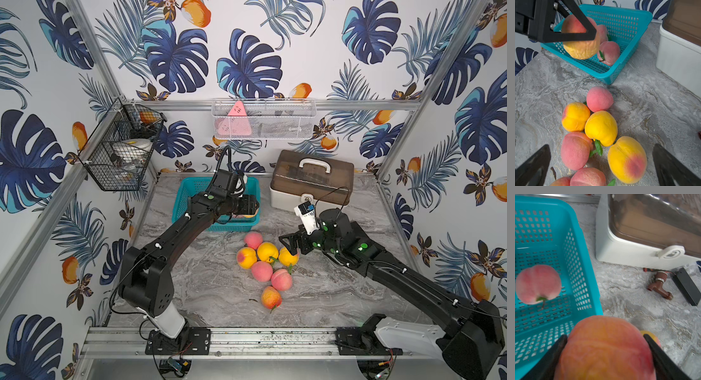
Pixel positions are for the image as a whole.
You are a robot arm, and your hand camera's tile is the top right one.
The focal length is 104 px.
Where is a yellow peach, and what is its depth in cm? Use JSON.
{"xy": [627, 159], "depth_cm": 19.6}
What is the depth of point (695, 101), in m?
0.27
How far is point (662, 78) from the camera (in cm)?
32.6
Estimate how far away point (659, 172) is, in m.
0.09
